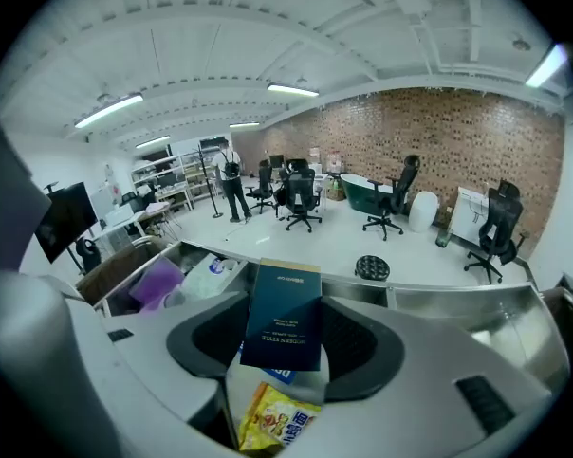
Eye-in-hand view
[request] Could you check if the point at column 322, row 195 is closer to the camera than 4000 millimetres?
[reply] Yep.
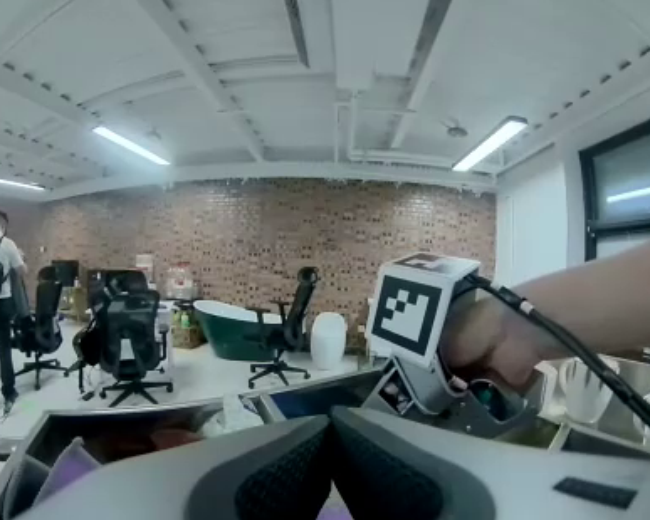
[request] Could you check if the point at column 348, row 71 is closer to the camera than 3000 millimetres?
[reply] Yep.
